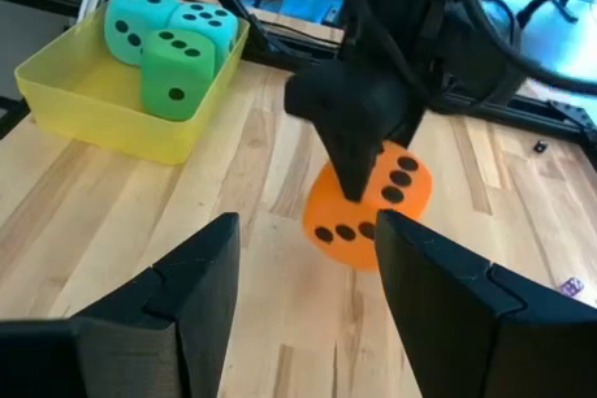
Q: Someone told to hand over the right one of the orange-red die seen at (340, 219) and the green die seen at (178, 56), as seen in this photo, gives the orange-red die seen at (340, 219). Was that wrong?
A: no
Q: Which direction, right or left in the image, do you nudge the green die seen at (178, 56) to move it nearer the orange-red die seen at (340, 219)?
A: right
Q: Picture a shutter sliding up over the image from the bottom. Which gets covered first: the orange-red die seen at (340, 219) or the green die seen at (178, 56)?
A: the orange-red die
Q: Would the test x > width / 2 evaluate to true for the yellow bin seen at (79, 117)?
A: no
